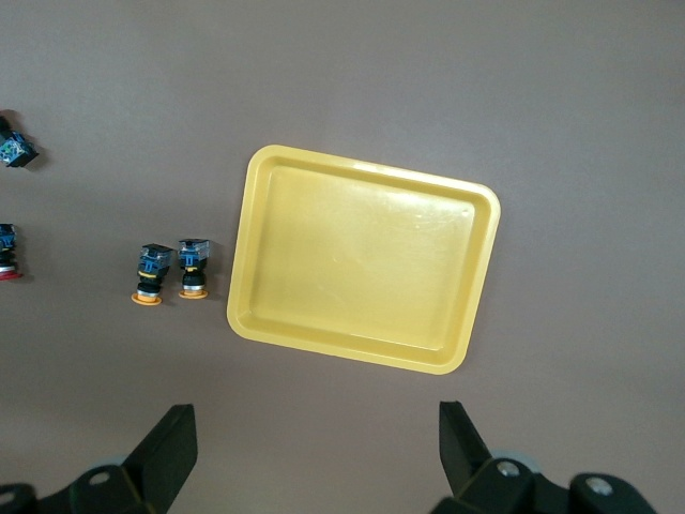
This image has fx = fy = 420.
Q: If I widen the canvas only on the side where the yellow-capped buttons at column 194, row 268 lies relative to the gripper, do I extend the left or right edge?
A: left
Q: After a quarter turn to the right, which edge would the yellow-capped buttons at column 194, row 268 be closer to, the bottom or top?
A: top
